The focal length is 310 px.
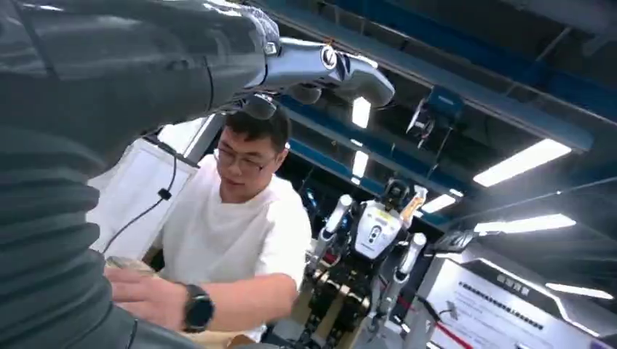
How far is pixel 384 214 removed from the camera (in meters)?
2.023

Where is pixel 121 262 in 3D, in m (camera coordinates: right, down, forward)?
(-0.381, 0.173, 0.615)

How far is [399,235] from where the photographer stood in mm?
2030

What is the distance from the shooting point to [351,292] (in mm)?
2085

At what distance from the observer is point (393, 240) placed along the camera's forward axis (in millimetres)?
2003

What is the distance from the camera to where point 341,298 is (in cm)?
211.0

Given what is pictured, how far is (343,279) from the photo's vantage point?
2.099 metres

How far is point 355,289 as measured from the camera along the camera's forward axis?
6.828ft

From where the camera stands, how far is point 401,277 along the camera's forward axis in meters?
2.011

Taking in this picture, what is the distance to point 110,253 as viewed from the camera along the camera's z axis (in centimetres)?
61.3
